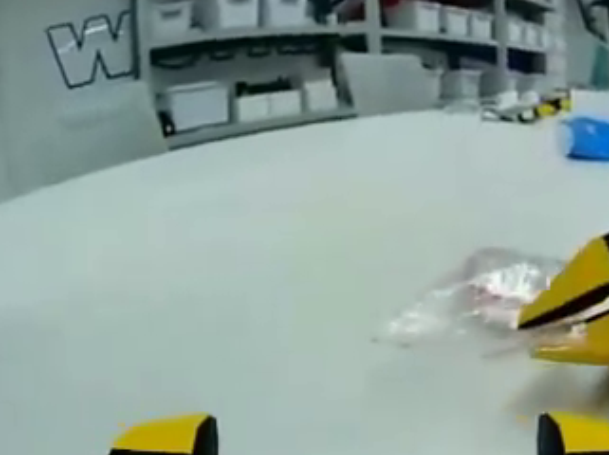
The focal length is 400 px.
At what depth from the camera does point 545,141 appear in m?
0.721

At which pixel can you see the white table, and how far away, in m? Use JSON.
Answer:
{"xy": [236, 264], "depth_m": 0.310}

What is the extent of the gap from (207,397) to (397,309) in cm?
11.5

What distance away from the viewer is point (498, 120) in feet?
3.475

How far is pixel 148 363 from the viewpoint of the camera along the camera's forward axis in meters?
0.200

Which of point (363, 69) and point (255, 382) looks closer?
point (255, 382)

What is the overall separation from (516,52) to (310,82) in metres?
2.425

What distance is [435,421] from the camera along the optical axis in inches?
5.51

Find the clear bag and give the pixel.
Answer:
[473,296]

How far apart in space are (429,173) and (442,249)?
9.88 inches

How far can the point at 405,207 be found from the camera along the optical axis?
393 mm

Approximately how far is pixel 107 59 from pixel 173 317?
2679 millimetres

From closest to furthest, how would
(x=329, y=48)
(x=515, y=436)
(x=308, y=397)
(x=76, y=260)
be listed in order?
(x=515, y=436), (x=308, y=397), (x=76, y=260), (x=329, y=48)

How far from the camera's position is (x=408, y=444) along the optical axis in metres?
0.131

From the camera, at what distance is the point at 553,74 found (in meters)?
3.626

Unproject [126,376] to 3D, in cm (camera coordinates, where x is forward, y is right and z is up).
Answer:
(19.1, -9.9, -7.7)

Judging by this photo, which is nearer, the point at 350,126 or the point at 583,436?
the point at 583,436

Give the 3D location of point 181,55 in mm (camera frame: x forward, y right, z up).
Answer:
(2535, -892, 1176)

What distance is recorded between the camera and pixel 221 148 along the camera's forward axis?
0.972m
